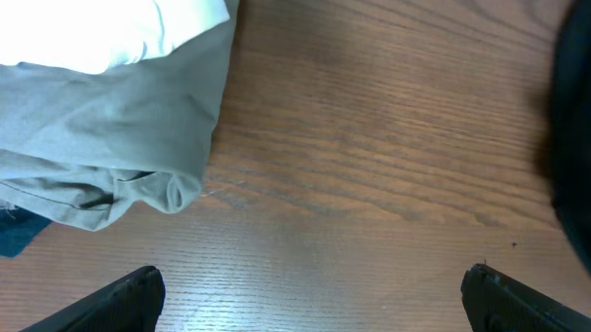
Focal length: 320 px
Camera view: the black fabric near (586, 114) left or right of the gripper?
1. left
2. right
2
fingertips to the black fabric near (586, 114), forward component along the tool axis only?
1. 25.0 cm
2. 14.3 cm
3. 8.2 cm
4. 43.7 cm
1
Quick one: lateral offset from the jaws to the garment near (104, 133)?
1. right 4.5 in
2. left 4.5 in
2
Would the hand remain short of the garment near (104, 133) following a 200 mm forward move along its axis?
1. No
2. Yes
1
